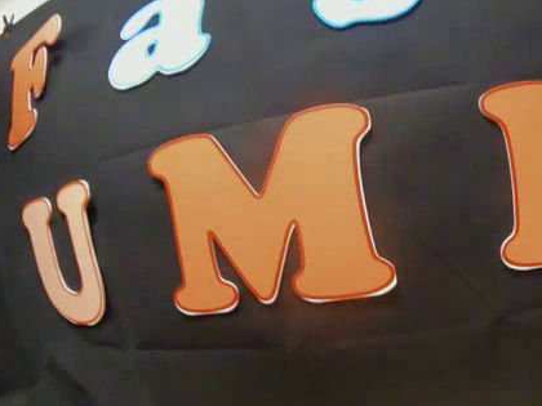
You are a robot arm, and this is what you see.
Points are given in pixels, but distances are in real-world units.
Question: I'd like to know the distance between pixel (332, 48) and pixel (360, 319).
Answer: 45.0 cm

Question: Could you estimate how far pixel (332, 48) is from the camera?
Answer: 55.8 cm

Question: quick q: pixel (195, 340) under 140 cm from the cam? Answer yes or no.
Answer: yes

